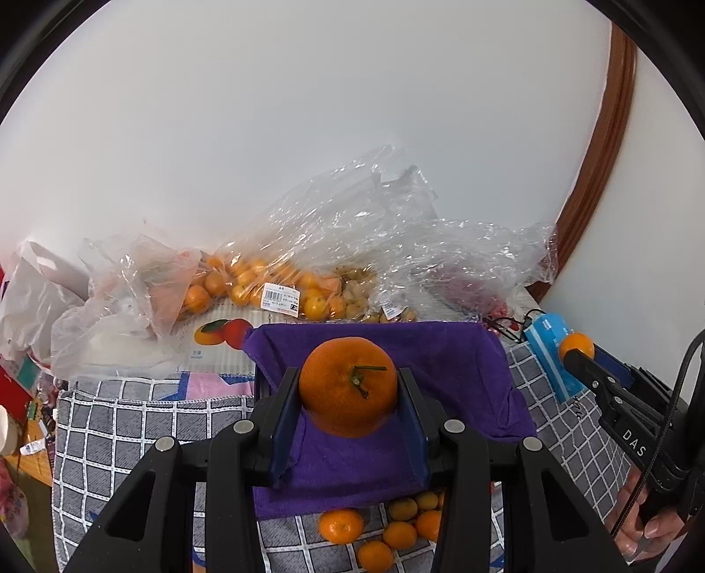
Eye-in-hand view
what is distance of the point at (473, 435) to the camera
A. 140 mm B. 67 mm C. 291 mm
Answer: B. 67 mm
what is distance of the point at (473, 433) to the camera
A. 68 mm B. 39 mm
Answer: A. 68 mm
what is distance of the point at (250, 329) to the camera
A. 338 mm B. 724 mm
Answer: A. 338 mm
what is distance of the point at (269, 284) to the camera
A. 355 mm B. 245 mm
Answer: A. 355 mm
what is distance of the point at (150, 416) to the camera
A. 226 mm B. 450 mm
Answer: A. 226 mm
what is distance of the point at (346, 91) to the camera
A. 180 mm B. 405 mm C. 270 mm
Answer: C. 270 mm
